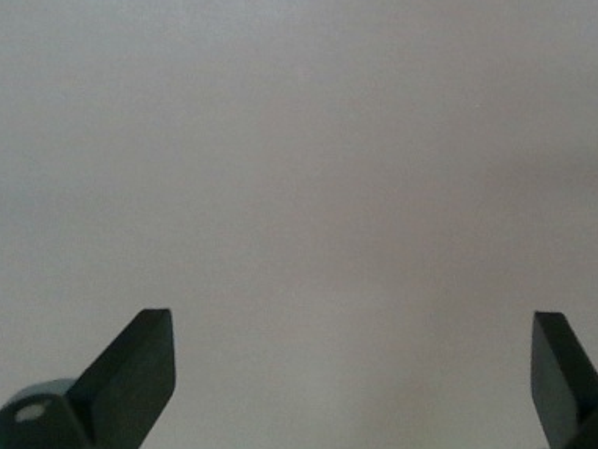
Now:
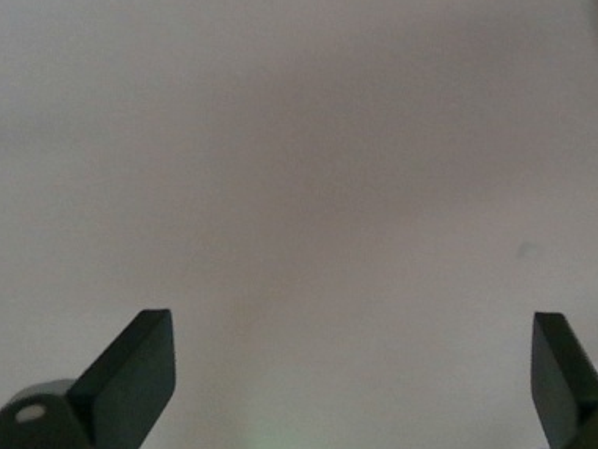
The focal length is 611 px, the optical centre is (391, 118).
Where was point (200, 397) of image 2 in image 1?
[402, 385]
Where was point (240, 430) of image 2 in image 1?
[430, 427]
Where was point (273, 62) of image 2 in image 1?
[504, 100]
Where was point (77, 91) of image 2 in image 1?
[361, 108]
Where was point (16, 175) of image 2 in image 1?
[308, 165]
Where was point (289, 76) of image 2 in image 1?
[514, 112]
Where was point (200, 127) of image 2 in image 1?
[441, 146]
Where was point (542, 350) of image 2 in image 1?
on the gripper
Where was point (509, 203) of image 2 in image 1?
out of view
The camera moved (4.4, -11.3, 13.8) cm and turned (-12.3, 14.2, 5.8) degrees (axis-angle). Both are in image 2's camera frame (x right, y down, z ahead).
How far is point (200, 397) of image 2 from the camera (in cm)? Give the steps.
Match in image 1: (402, 385)
Lens distortion: small
With the camera's turn undone = (402, 385) rotated by (12.3, -14.2, -5.8) degrees = (272, 249)
Shift in y = 249 - 397 = -148 px
Pixels from centre = 249 - 118 = 131 px
Depth = (focal length * move down - pixels from centre * move ahead) / shift = (611 * (-11.3) - 131 * 13.8) / (-148) = (-6904.3 - 1807.8) / (-148) = -8712.1 / (-148) = 58.9 cm
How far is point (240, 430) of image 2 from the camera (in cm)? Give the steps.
Match in image 1: (430, 427)
Lens distortion: small
With the camera's turn undone = (430, 427) rotated by (12.3, -14.2, -5.8) degrees = (303, 280)
Shift in y = 280 - 430 = -150 px
Pixels from centre = 280 - 118 = 162 px
Depth = (focal length * move down - pixels from centre * move ahead) / shift = (611 * (-11.3) - 162 * 13.8) / (-150) = (-6904.3 - 2235.6) / (-150) = -9139.9 / (-150) = 60.9 cm
